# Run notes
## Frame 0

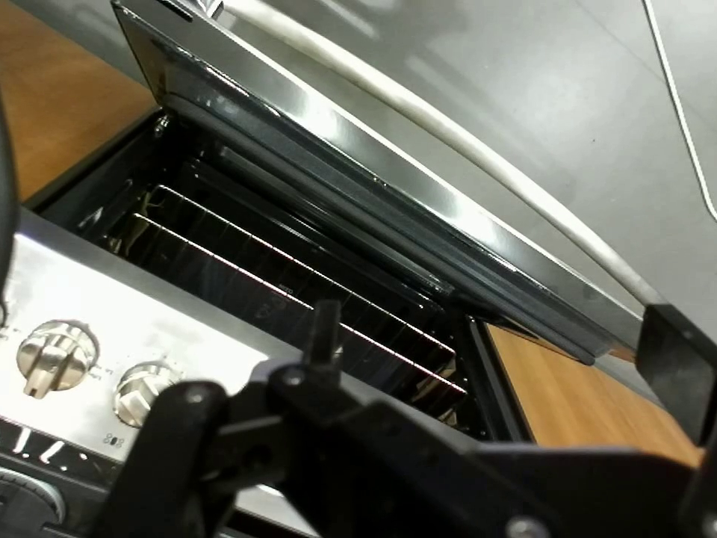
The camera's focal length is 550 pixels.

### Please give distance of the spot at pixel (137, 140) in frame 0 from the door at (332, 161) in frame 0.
25.1 centimetres

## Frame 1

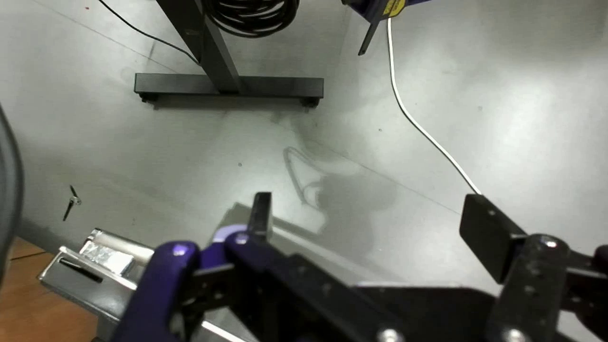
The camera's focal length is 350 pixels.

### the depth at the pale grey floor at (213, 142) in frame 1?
Looks like 112.4 centimetres.

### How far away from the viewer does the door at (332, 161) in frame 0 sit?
Close to 52.9 centimetres.

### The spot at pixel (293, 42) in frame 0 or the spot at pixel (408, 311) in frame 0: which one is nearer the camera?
The spot at pixel (293, 42) in frame 0 is in front.

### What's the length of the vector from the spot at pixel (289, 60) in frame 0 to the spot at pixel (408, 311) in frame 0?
Around 73.2 centimetres, point to point.

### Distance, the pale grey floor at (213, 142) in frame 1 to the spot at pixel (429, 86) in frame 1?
Around 74.4 centimetres.

